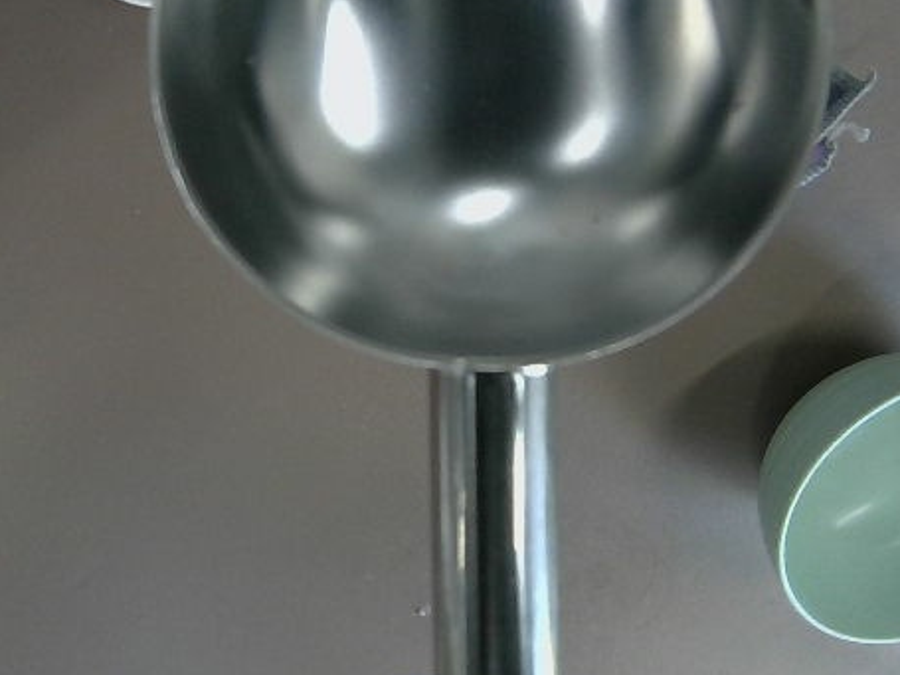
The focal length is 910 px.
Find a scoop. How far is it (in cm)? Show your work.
Pixel: (491, 173)
Edge pixels: (214, 237), (760, 237)
Size in pixels = 760 - 214 = 546 px
True size: about 8.2 cm
Depth = focal length * true size / size in pixels = 910 * 8.2 / 546 = 13.7 cm
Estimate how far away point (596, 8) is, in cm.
13.3
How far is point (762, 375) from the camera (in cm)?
40.1
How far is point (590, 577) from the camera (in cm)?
42.9
